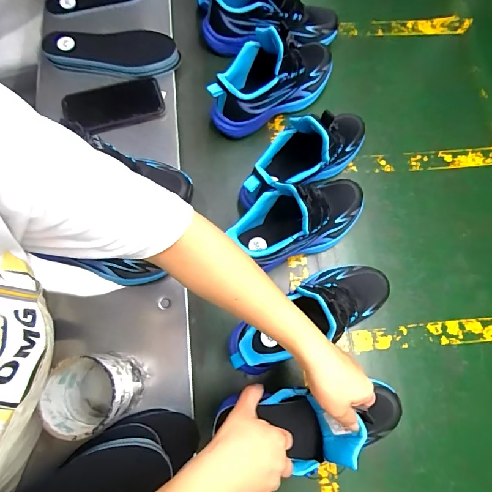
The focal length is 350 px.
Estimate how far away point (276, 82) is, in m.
0.538
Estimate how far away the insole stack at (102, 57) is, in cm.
61.6
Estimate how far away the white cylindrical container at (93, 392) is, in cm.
42.9
